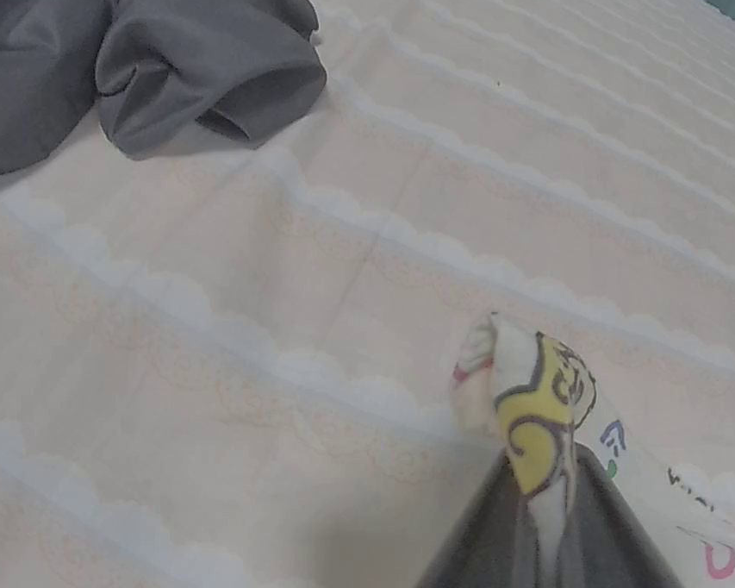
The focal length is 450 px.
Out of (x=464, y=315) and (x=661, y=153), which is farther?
(x=661, y=153)

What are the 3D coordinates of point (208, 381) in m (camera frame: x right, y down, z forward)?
(-0.058, 0.032, 0.171)

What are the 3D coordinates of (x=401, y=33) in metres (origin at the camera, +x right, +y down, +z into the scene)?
(0.014, -0.188, 0.299)

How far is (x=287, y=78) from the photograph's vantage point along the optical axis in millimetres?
211

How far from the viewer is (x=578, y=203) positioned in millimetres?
242

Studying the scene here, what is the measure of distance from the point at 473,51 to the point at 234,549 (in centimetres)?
33.3

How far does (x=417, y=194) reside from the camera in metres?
0.23

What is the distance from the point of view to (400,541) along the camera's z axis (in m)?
0.15

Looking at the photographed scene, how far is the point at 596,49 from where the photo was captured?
14.05 inches

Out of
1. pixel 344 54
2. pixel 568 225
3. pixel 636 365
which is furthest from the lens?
pixel 344 54

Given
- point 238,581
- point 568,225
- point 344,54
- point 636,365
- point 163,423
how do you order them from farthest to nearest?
point 344,54 > point 568,225 > point 636,365 > point 163,423 > point 238,581

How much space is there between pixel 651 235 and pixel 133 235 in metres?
0.28

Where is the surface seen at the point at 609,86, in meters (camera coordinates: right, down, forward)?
(0.203, -0.183, 0.324)

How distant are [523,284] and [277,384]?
119mm

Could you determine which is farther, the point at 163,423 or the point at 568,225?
the point at 568,225

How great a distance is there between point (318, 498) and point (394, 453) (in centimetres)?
3.1

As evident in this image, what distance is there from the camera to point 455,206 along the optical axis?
22.6cm

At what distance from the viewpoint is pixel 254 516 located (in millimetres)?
151

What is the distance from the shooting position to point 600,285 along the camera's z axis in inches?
8.43

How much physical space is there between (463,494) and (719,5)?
56.27 inches

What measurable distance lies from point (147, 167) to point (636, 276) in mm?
259

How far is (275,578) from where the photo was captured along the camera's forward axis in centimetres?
14.2

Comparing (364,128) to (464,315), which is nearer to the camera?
(464,315)
